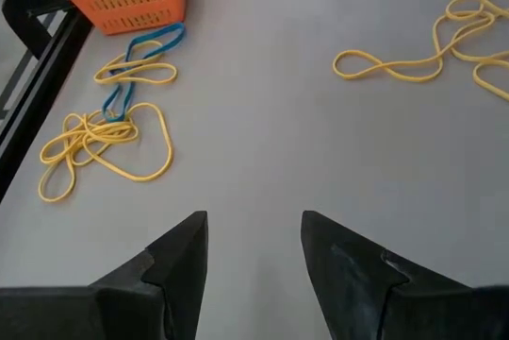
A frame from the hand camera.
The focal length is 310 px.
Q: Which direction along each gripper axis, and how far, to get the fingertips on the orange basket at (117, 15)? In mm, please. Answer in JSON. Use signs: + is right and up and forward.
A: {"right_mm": -120, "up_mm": 100, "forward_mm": 243}
